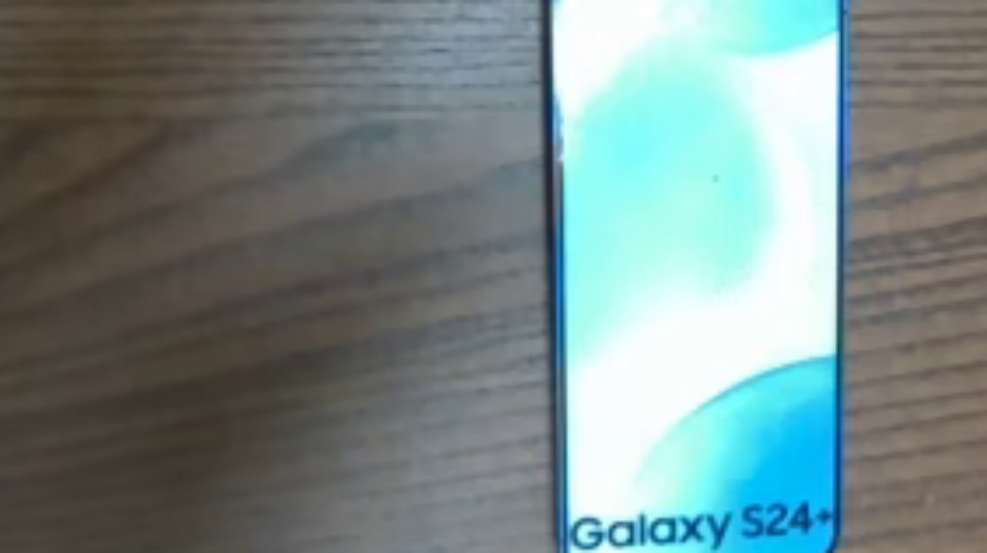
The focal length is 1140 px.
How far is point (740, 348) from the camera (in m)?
0.293
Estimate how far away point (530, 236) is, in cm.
29.3
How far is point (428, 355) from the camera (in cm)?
29.3
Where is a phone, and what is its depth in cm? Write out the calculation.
Pixel: (694, 47)
Endpoints: (554, 271), (841, 271)
Size in the image = 841 - 554 = 287 px
Actual size ≈ 7.5 cm
Depth = focal length × actual size / size in the image = 1140 × 7.5 / 287 = 29.8 cm
